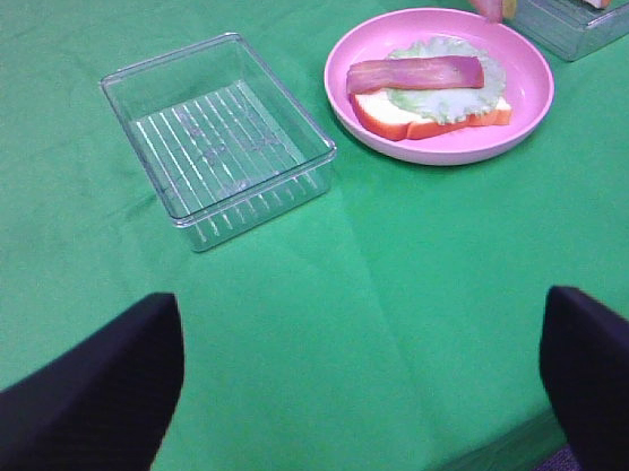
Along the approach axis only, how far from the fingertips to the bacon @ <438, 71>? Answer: About 0.417 m.
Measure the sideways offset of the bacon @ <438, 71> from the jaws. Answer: Maybe 0.079 m right.
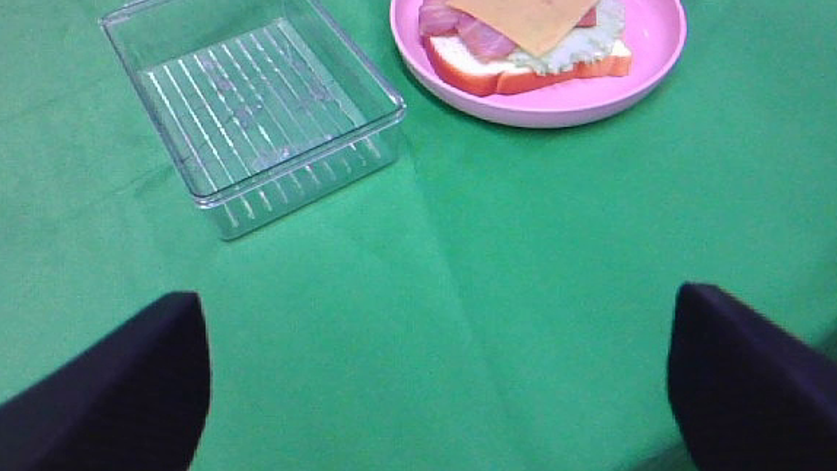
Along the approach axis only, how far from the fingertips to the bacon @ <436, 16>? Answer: About 0.421 m.
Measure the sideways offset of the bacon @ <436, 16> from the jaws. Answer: Maybe 0.007 m right.
